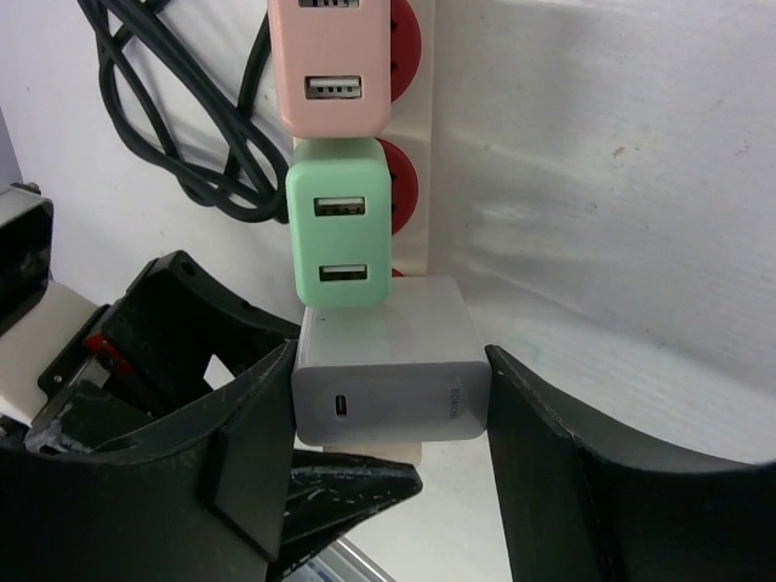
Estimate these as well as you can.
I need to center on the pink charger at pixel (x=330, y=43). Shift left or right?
Left
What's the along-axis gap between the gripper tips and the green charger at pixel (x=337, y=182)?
Around 1.4 cm
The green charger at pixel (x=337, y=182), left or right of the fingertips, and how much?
Left 1.3 cm
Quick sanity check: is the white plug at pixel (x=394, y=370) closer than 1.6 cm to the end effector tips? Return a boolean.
False
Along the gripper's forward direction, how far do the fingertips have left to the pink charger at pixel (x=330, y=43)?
Around 2.9 cm
